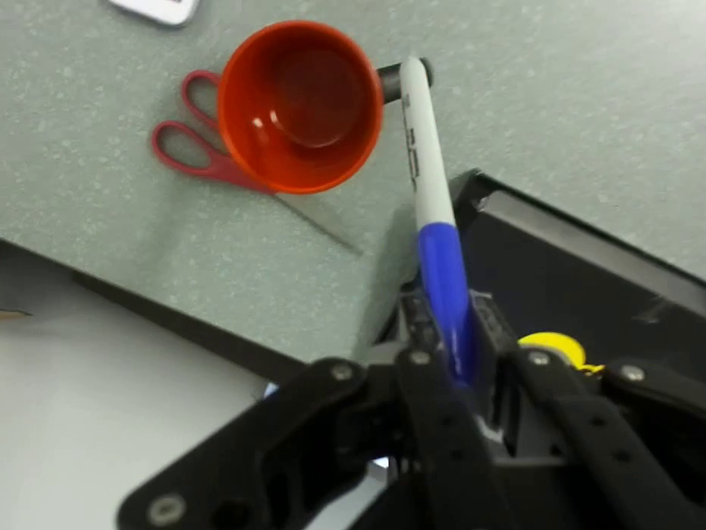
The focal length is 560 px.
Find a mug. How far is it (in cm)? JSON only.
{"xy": [243, 95], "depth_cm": 32.3}
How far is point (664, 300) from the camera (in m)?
0.34
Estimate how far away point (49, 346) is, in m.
0.74
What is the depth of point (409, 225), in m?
0.40
